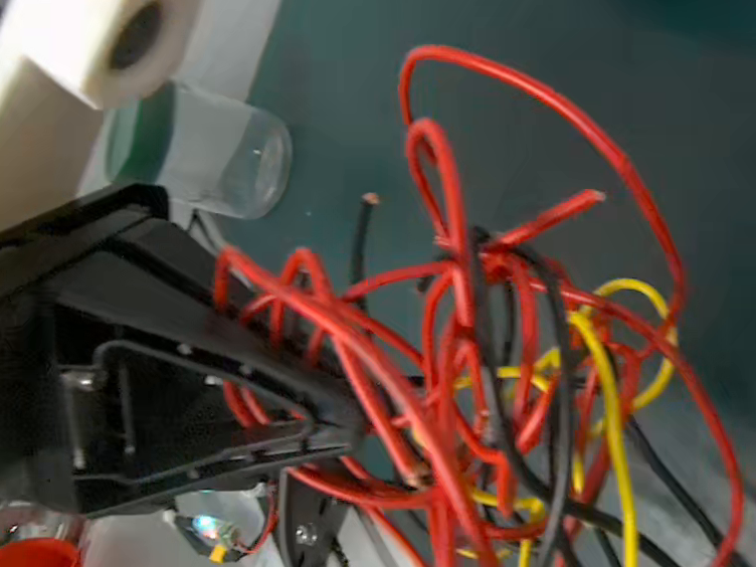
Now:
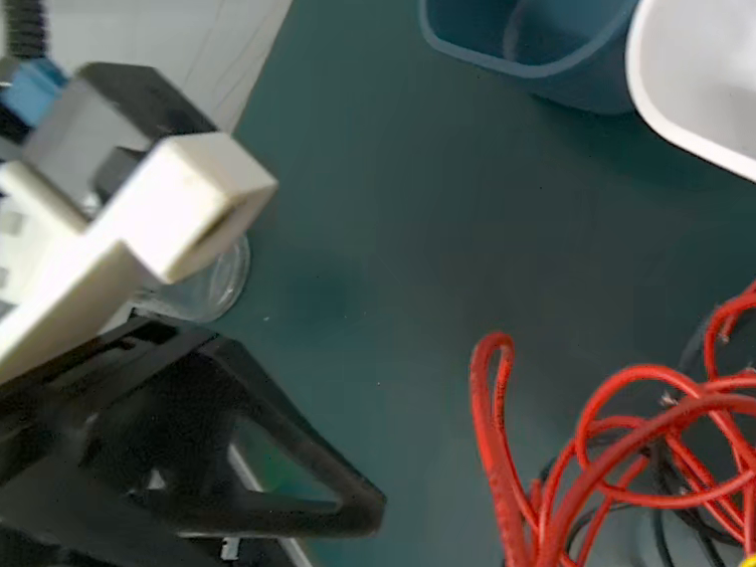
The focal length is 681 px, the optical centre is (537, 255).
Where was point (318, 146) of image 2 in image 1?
[351, 27]
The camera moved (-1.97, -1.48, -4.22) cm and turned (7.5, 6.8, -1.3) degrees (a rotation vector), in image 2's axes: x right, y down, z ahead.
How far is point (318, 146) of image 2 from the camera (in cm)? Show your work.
Same point in image 1: (351, 27)
Lens distortion: small, but non-square pixels can throw off triangulation
Depth ≈ 54.9 cm
